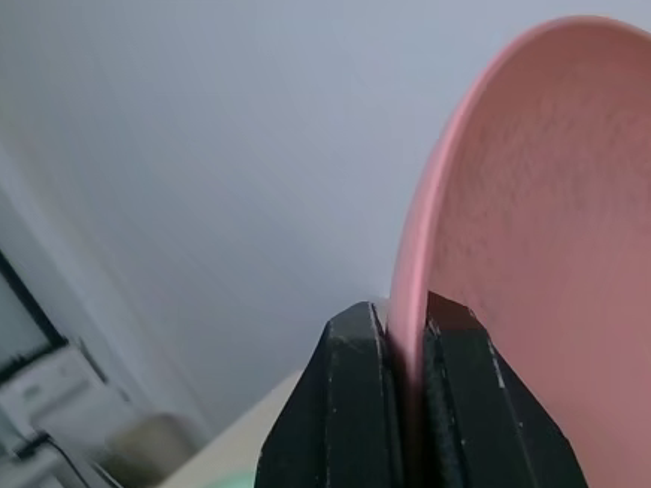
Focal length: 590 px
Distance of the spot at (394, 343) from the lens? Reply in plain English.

Its depth is about 7.9 cm.

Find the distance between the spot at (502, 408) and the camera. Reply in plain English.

The depth is 6.5 cm.

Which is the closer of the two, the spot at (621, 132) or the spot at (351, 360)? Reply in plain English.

The spot at (351, 360) is closer to the camera.

